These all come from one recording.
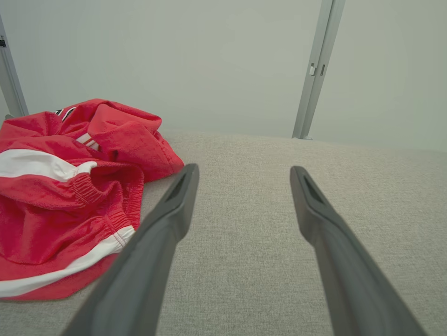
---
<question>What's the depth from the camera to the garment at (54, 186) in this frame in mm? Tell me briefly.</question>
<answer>Depth: 207 millimeters.</answer>
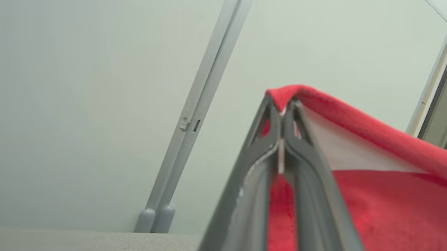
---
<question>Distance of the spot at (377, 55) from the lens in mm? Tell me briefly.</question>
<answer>It's roughly 852 millimeters from the lens.</answer>
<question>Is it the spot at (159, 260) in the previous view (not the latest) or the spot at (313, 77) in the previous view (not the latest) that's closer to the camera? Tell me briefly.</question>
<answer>The spot at (159, 260) in the previous view (not the latest).</answer>
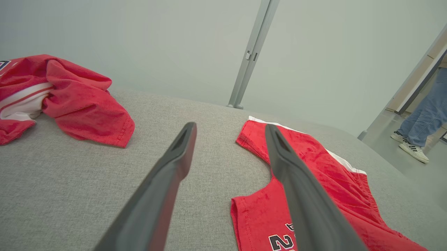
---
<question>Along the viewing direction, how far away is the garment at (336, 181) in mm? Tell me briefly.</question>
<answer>Looks like 308 millimeters.</answer>
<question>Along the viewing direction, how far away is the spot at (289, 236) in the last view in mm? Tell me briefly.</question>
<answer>208 millimeters from the camera.</answer>
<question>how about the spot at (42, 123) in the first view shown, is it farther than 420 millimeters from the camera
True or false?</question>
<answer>false</answer>
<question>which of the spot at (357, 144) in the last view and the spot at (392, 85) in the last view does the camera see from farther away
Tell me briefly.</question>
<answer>The spot at (392, 85) in the last view, I'd say.</answer>
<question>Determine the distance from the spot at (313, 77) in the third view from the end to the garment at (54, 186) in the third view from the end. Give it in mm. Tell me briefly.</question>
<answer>I get 729 millimeters.</answer>
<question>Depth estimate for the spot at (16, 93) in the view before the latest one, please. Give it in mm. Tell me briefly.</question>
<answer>Approximately 571 millimeters.</answer>
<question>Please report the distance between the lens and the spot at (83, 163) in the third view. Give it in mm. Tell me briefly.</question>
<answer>I'd say 215 millimeters.</answer>
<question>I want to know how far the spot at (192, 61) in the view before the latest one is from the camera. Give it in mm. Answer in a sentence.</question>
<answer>The camera is 661 millimeters from the spot at (192, 61) in the view before the latest one.</answer>
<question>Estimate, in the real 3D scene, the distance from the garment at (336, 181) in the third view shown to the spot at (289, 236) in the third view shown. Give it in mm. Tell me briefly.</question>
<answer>165 millimeters</answer>
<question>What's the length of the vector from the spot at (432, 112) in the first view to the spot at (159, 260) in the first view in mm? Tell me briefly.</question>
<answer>Best guess: 1051 millimeters.</answer>
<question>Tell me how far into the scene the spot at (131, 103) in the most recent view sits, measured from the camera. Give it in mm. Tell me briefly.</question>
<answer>Roughly 358 millimeters from the viewpoint.</answer>
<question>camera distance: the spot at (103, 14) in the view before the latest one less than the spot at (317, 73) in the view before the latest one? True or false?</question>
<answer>true</answer>
